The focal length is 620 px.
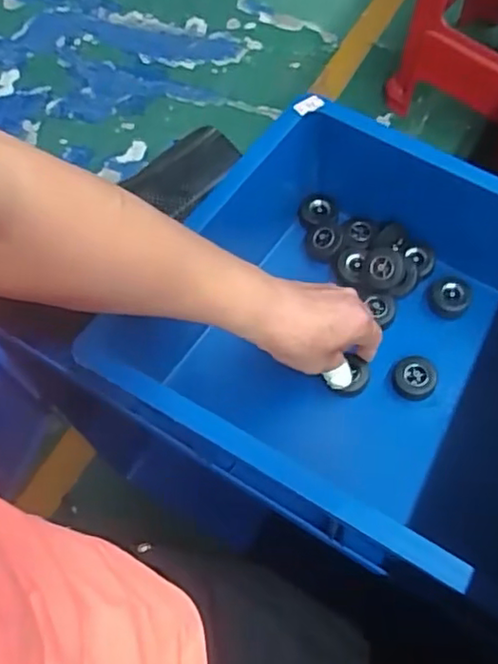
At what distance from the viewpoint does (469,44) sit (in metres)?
1.182

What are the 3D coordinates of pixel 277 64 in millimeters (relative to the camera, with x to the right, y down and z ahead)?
(76, -599, 1485)

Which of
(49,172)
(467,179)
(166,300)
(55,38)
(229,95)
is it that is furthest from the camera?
(55,38)

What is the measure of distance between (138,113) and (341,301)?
115.7cm

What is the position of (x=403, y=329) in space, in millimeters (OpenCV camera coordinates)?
(144, -1, 562)

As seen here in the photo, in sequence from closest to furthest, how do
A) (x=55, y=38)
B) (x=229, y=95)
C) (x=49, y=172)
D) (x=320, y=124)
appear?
(x=49, y=172) → (x=320, y=124) → (x=229, y=95) → (x=55, y=38)

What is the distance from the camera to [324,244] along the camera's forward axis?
0.601 m

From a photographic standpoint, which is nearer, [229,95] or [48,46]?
[229,95]

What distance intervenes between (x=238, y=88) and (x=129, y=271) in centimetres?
122.2

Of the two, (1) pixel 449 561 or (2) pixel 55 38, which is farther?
(2) pixel 55 38

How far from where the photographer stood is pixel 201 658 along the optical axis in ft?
1.139

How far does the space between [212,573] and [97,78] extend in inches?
57.02

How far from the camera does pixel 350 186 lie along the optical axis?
61.2cm

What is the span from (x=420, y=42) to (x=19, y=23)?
103.1cm

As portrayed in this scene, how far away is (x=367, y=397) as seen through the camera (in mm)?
536

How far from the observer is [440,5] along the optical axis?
3.867 ft

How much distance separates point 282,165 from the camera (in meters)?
0.640

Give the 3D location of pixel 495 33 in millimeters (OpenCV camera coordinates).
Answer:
(616, -730, 1559)

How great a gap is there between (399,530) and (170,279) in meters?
0.209

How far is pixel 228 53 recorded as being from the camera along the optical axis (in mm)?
1539

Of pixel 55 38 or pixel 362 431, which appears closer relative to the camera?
pixel 362 431

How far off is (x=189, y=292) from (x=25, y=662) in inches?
9.36

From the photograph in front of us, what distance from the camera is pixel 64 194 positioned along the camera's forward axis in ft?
1.142
